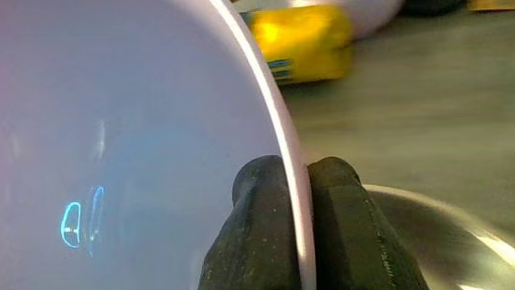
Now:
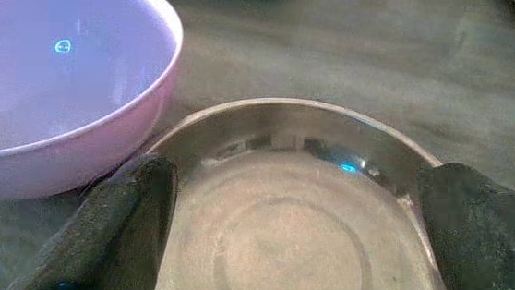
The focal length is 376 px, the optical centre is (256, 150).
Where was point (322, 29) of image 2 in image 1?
[382, 105]
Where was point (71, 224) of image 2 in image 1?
on the gripper
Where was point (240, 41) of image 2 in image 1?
[308, 139]
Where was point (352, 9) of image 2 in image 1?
[404, 78]
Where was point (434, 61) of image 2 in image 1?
[511, 103]
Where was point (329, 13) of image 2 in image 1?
[384, 88]
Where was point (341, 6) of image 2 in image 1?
[392, 79]
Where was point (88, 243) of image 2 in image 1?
on the gripper
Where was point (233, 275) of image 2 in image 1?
out of view
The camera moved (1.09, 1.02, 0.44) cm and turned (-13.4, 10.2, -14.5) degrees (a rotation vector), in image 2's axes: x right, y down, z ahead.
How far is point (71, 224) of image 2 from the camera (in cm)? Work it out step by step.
In image 1: it moves with the camera, so can't triangulate
Depth ≈ 6.5 cm
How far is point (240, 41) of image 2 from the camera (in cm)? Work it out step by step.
In image 1: (308, 139)
Lens distortion: small
Without the rotation = (308, 139) rotated by (13.4, -10.2, 14.5) degrees = (254, 55)
Parallax in x = 254 − 240 = 14 px
Pixels from centre = 254 − 256 = -2 px
Depth = (focal length × move right − pixels from centre × move ahead) ÷ parallax = (376 × 1.09 − (-2) × 0.44) ÷ 14 = (409.84 − (-0.88)) ÷ 14 = 410.72 ÷ 14 = 29.3 cm
